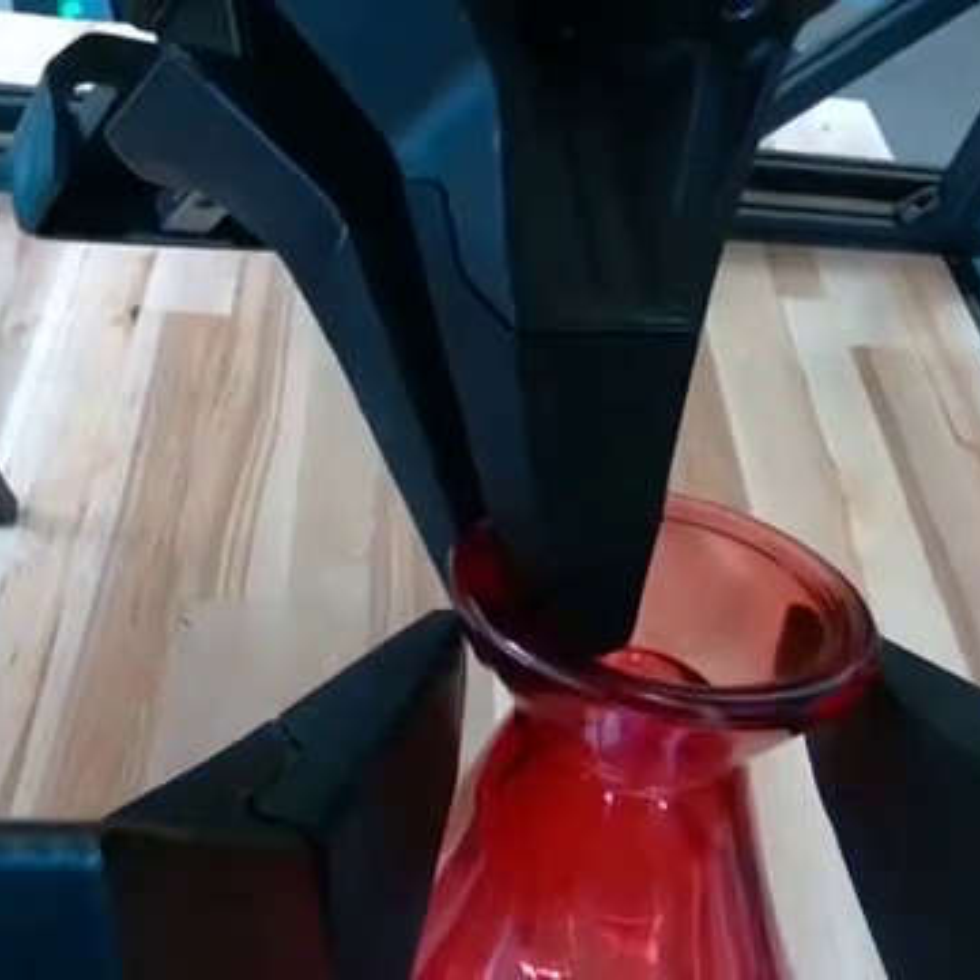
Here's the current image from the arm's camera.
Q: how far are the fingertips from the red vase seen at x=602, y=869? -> 3.0 cm
